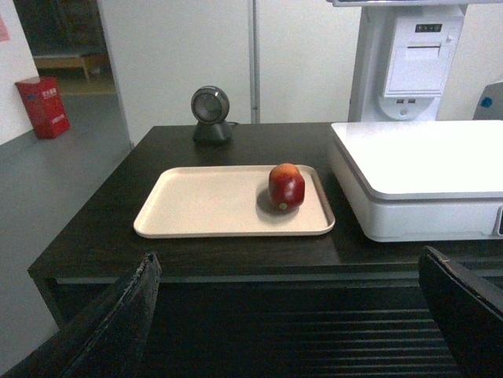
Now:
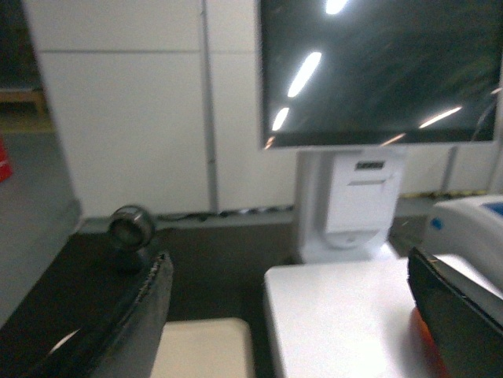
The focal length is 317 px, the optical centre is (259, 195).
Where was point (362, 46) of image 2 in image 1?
out of view
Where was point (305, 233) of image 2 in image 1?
[363, 105]
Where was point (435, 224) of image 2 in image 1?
[484, 103]
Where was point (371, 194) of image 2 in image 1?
[427, 58]
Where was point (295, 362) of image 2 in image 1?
[365, 157]
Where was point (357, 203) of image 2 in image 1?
[414, 67]
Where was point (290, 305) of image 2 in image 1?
[356, 136]
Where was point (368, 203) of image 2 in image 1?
[424, 68]
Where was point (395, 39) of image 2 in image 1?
out of view
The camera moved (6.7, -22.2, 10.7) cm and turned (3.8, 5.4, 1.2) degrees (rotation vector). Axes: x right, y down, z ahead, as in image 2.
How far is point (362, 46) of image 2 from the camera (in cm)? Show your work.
In image 1: out of view, so can't triangulate
Estimated depth ≈ 42.7 cm
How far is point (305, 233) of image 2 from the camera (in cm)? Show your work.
In image 1: (363, 105)
Lens distortion: small
With the camera's turn undone = (363, 105) rotated by (-3.8, -5.4, -1.2) degrees = (328, 128)
Disparity in y = 128 - 233 = -105 px
Pixels from centre = 128 - 195 = -67 px
Depth = (focal length * move down - pixels from centre * move ahead) / disparity = (317 * (-22.2) - (-67) * 10.7) / (-105) = (-7037.4 - (-716.9)) / (-105) = -6320.5 / (-105) = 60.2 cm
